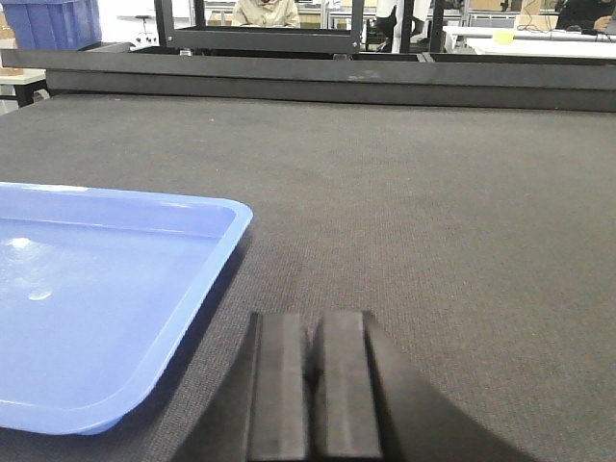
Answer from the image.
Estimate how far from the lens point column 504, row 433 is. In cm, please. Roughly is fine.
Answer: 26 cm
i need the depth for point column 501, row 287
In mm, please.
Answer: 385 mm
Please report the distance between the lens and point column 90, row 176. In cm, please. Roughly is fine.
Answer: 59 cm
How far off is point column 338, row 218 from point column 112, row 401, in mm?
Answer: 304 mm
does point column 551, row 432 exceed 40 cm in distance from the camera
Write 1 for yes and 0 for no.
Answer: 0
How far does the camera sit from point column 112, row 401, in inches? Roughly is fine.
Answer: 9 in
